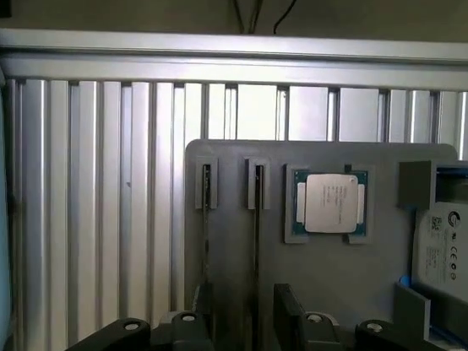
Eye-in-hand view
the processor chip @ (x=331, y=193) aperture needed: 4cm
